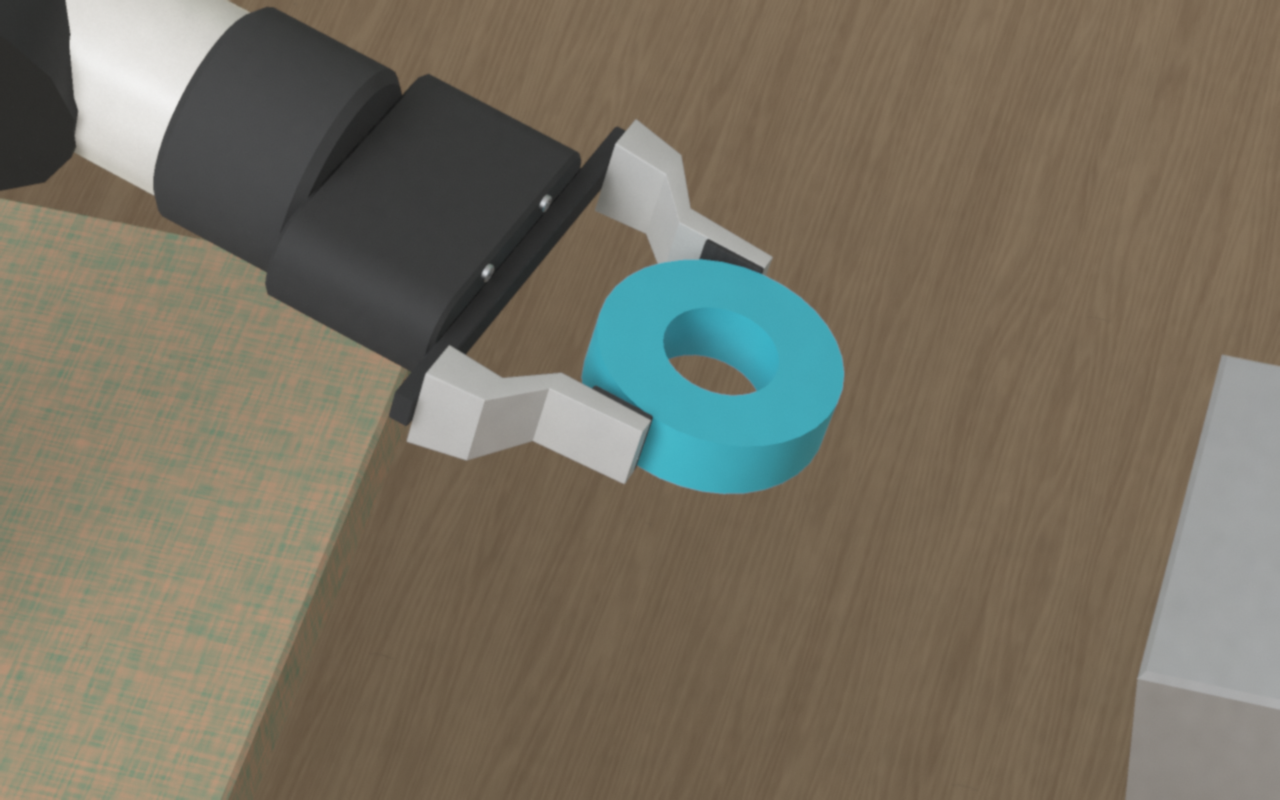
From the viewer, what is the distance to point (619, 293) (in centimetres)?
104.1

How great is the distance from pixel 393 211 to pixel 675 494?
1.58 metres

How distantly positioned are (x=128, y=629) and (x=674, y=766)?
1.06 meters

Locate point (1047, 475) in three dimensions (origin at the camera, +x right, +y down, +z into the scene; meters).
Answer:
(0.274, 0.051, 2.600)

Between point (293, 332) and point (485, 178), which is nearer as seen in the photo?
point (485, 178)

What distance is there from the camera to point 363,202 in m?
1.03

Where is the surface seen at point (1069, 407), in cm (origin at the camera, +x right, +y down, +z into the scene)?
(29.2, 0.5, 263.4)

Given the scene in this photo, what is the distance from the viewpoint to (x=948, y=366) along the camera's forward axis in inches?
104.74

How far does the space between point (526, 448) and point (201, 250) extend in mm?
1090

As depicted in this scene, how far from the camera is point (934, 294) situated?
8.857ft

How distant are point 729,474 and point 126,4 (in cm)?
20.8

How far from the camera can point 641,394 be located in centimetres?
101.7

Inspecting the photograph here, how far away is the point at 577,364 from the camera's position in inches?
105.38

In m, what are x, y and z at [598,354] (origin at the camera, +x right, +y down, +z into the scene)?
(-0.011, -0.012, 1.026)

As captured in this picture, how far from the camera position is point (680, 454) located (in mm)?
1016

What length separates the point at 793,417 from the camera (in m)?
1.02

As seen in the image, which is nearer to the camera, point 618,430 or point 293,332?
point 618,430

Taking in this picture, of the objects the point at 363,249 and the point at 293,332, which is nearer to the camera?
the point at 363,249

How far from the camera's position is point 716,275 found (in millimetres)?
1054

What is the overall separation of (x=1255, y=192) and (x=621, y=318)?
5.802 ft

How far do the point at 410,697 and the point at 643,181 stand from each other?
146.7 cm
